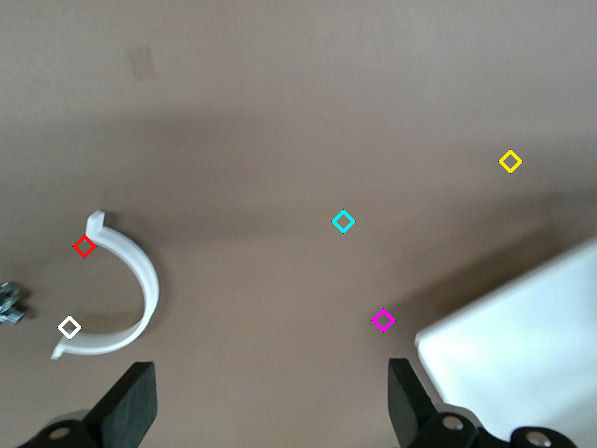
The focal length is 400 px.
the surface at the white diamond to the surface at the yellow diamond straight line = 21.9 inches
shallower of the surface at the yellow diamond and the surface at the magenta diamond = The surface at the yellow diamond
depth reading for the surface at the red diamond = 17.7 inches
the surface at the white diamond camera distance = 19.2 inches
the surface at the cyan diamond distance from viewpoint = 17.7 inches
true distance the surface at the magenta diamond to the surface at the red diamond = 14.5 inches
